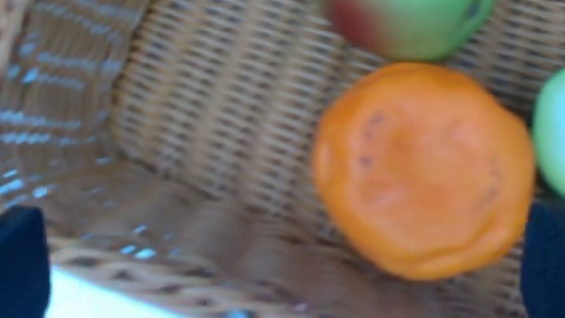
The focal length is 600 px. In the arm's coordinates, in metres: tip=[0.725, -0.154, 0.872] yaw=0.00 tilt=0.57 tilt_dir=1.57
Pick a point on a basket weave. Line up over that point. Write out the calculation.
Basket weave: pixel (153, 73)
Going straight down, the gripper lands at: (281, 214)
Offset right in the picture ≈ -0.053 m
Offset up in the picture ≈ 0.058 m
Picture right, in the arm's axes = (cos(yaw), sin(yaw)) = (cos(0.00), sin(0.00)) = (1.000, 0.000)
Picture up, in the arm's axes = (-sin(yaw), cos(yaw)) = (0.000, 1.000)
Move = offset right * picture right + offset up * picture up = -0.053 * (1.000, 0.000) + 0.058 * (0.000, 1.000) = (-0.053, 0.058) m
Target = tip + move = (0.725, -0.154) + (-0.053, 0.058) = (0.672, -0.096) m
Length of the move = sqrt((-0.053)^2 + 0.058^2) = 0.079 m
Lined up before moving (within 0.02 m)? 0.079 >= 0.02, so no
